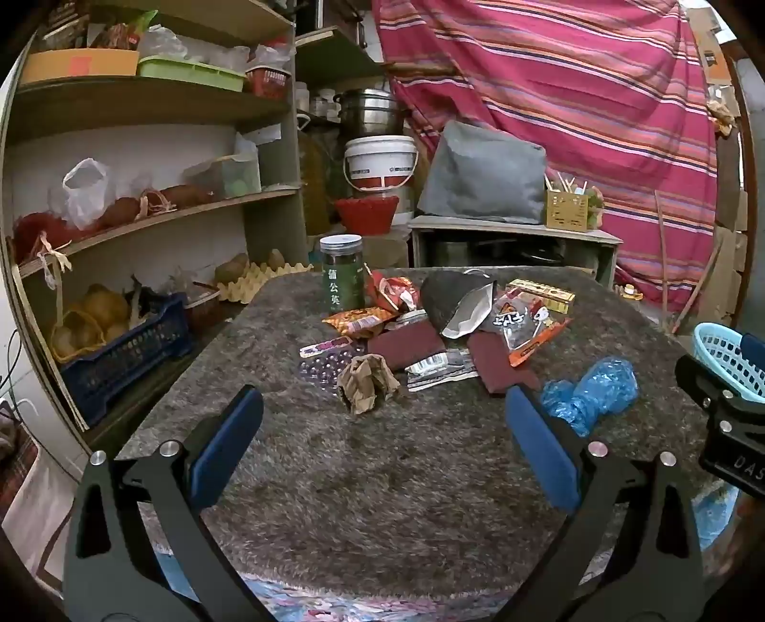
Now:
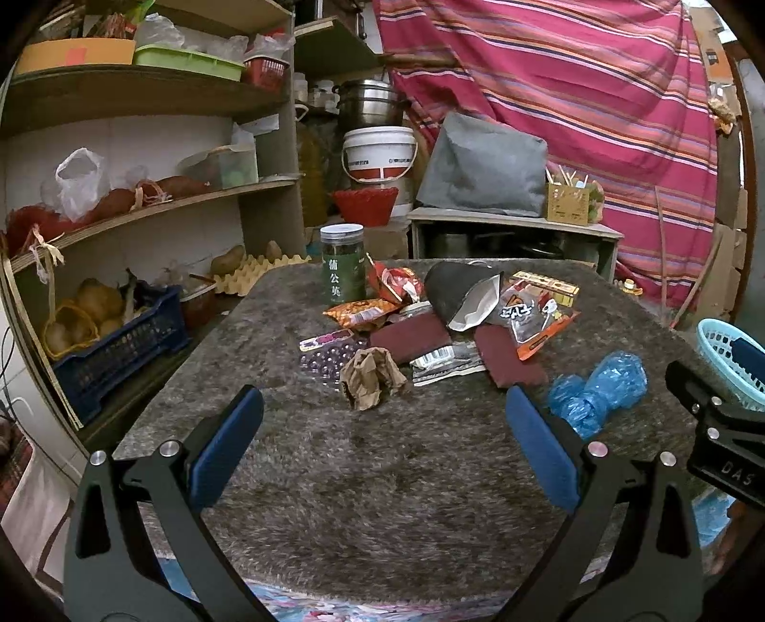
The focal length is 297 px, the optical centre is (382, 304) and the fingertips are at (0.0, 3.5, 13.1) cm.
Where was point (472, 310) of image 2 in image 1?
[465, 318]
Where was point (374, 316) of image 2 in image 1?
[371, 323]
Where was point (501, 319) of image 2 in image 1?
[494, 326]
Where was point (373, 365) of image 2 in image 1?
[369, 371]
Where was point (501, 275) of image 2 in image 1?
[495, 283]
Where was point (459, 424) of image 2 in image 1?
[451, 427]
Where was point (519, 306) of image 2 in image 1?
[512, 314]
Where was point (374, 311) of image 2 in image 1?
[371, 319]
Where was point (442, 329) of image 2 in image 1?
[437, 337]
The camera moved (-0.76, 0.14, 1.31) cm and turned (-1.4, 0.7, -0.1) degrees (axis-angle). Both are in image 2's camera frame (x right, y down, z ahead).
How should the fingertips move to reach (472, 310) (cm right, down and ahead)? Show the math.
Same point in image 1: (465, 318)
Lens distortion: small
With the camera's turn undone = (465, 318) rotated by (1.4, -0.7, 0.1) degrees = (461, 311)
Shift in x = 461 - 472 = -11 px
Pixels from centre = 461 - 382 = 79 px
Depth = (focal length * move right - pixels from centre * move ahead) / shift = (297 * (-0.76) - 79 * 1.31) / (-11) = (-225.72 - 103.49) / (-11) = -329.21 / (-11) = 29.9 cm
Right of the camera: about 9.3 cm
Down from the camera: about 0.6 cm
Offset = (right, down, depth) - fingertips = (9.3, 0.6, 29.9) - (0.0, 3.5, 13.1) = (9.3, -2.9, 16.8) cm
Between the fingers? no
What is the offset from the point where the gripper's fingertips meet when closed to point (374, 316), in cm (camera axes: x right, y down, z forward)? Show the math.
Same point in image 1: (371, 323)
Lens distortion: small
With the camera's turn undone = (371, 323) rotated by (1.4, -0.7, 0.1) degrees = (367, 316)
Shift in x = 367 - 374 = -7 px, too small to triangulate
Depth by eye: about 33.7 cm
Right of the camera = (x - centre x) * depth / focal length = (374 - 382) * 33.7 / 297 = -0.9 cm
Down from the camera = (y - centre y) * depth / focal length = (316 - 304) * 33.7 / 297 = 1.4 cm
Offset = (right, down, depth) - fingertips = (-0.9, 1.4, 33.7) - (0.0, 3.5, 13.1) = (-0.9, -2.1, 20.6) cm
Between the fingers? no
